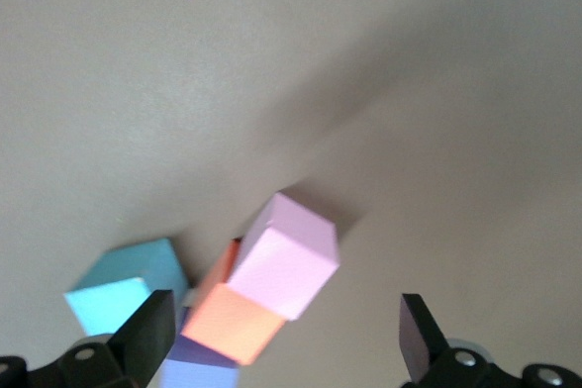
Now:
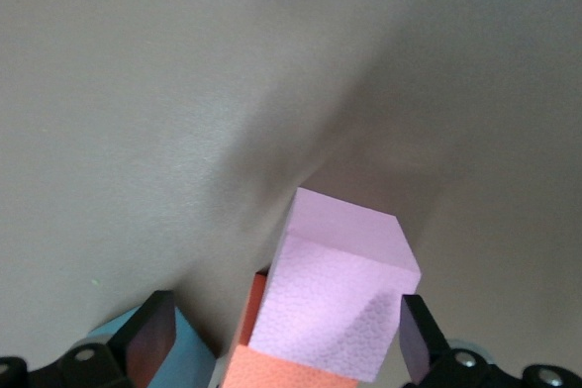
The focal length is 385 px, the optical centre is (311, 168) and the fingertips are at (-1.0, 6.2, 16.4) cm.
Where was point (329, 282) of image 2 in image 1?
[284, 259]
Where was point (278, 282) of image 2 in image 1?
[254, 254]
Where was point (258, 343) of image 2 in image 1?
[232, 285]
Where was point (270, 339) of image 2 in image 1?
[240, 284]
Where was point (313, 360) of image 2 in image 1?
[263, 302]
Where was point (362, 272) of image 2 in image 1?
[305, 257]
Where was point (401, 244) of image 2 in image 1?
[331, 244]
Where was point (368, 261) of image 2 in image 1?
[310, 252]
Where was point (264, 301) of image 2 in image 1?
[241, 262]
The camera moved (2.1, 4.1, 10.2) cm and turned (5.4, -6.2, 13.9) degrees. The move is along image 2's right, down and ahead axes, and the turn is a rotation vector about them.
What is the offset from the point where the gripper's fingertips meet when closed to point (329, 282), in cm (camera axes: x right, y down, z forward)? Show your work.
Match in image 1: (284, 259)
Lens distortion: small
Without the rotation = (284, 259) rotated by (-5.4, 6.2, -13.9) degrees = (353, 297)
Shift in x = 353 - 329 = 24 px
Pixels from centre = 353 - 311 = 42 px
Depth = (focal length * move right - pixels from centre * move ahead) / shift = (385 * 2.1 - 42 * 10.2) / 24 = (808.5 - 428.4) / 24 = 380.1 / 24 = 15.8 cm
Right of the camera = (x - centre x) * depth / focal length = (329 - 311) * 15.8 / 385 = 0.7 cm
Down from the camera = (y - centre y) * depth / focal length = (282 - 168) * 15.8 / 385 = 4.7 cm
Offset = (right, down, depth) - fingertips = (0.7, 4.7, 15.8) - (-1.0, 6.2, 16.4) = (1.7, -1.5, -0.6) cm
Between the fingers? maybe
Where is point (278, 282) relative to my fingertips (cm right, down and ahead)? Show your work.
Match in image 1: (254, 254)
Lens distortion: small
Without the rotation = (254, 254) rotated by (-5.4, 6.2, -13.9) degrees = (322, 298)
Shift in x = 322 - 278 = 44 px
Pixels from centre = 322 - 311 = 11 px
Depth = (focal length * move right - pixels from centre * move ahead) / shift = (385 * 2.1 - 11 * 10.2) / 44 = (808.5 - 112.2) / 44 = 696.3 / 44 = 15.8 cm
Right of the camera = (x - centre x) * depth / focal length = (278 - 311) * 15.8 / 385 = -1.4 cm
Down from the camera = (y - centre y) * depth / focal length = (282 - 168) * 15.8 / 385 = 4.7 cm
Offset = (right, down, depth) - fingertips = (-1.4, 4.7, 15.8) - (-1.0, 6.2, 16.4) = (-0.4, -1.5, -0.6) cm
Between the fingers? maybe
